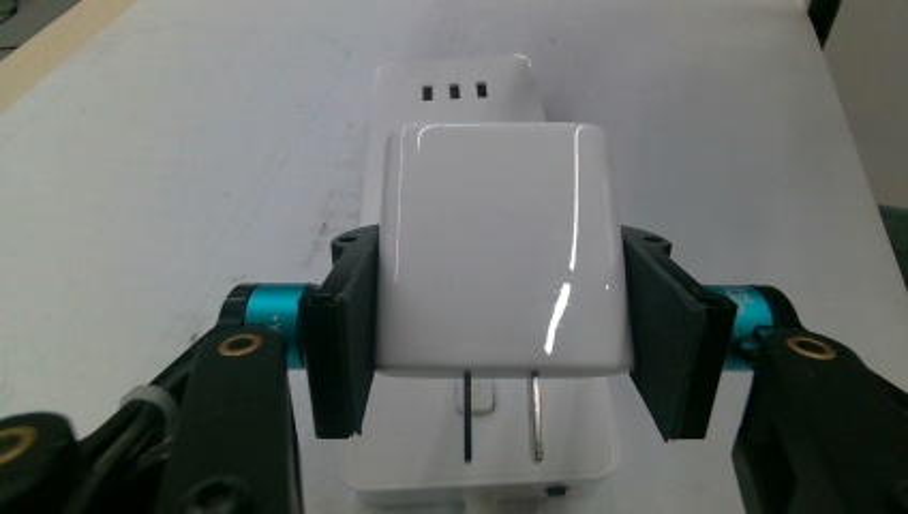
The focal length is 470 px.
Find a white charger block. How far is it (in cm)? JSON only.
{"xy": [502, 296], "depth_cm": 8.9}
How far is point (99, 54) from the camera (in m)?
0.330
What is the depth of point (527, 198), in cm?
9.4
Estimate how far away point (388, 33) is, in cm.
32.9
